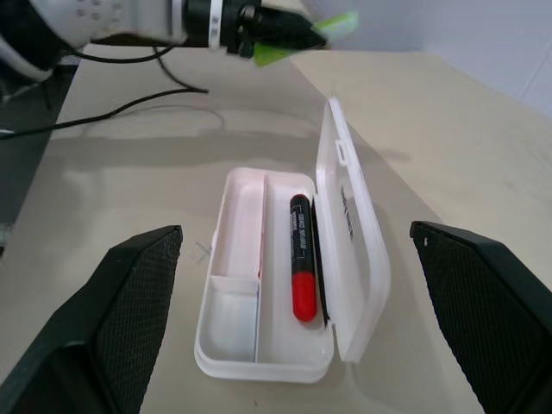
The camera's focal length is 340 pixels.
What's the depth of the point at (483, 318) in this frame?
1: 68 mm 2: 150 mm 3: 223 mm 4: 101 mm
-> 1
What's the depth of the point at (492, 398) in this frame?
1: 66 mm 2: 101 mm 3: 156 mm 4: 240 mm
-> 1
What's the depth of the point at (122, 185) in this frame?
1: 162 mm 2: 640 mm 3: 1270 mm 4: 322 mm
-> 4
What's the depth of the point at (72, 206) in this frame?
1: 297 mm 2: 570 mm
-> 1
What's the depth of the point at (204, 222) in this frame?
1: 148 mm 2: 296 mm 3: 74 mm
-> 2
